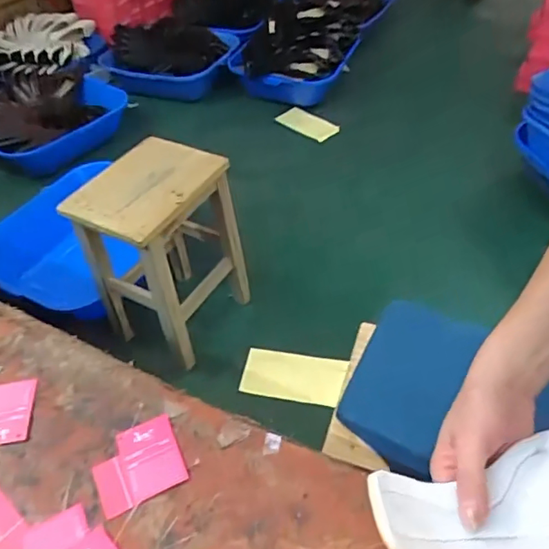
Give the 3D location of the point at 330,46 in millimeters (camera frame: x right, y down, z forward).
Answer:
(244, -996, 2210)

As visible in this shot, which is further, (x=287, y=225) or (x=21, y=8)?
(x=21, y=8)

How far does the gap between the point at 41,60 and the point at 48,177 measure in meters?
0.577

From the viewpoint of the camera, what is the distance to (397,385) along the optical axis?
2.458ft

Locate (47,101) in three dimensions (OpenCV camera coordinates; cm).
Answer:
(-91.5, -69.7, 203.4)

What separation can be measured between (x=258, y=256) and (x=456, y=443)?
131.9cm

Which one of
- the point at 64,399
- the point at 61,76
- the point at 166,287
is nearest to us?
the point at 64,399

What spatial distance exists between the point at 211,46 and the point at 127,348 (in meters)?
1.678

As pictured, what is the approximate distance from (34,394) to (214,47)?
2.203 meters

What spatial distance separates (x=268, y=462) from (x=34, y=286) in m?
1.288

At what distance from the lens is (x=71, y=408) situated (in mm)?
536

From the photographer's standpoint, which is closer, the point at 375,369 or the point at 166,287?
the point at 375,369

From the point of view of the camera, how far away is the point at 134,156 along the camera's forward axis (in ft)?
3.746

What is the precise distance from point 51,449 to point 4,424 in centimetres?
6.1

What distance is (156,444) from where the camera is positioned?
0.500 meters

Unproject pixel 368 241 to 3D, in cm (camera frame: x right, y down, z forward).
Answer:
(36.6, -12.9, 195.9)

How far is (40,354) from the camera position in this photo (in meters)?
0.583

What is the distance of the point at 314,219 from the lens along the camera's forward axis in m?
1.846

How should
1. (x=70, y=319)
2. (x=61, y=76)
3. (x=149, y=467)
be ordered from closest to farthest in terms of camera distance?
(x=149, y=467) < (x=70, y=319) < (x=61, y=76)

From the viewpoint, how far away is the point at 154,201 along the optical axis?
1.070 meters

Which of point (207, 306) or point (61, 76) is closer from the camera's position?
point (207, 306)

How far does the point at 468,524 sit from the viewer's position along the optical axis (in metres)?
0.332

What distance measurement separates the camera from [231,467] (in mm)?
483
